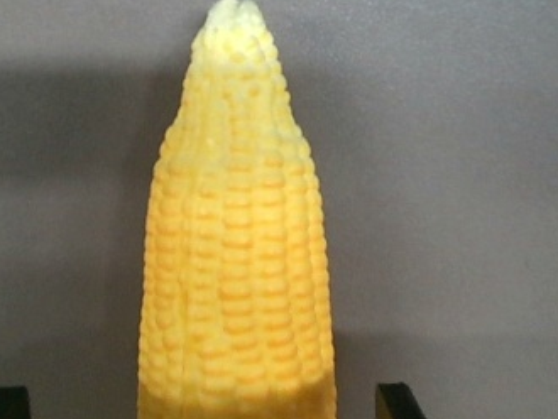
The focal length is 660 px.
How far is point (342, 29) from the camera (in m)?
0.155
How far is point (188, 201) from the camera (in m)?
0.134
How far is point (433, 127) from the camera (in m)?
0.160
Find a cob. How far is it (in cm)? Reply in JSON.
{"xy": [234, 298], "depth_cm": 13.0}
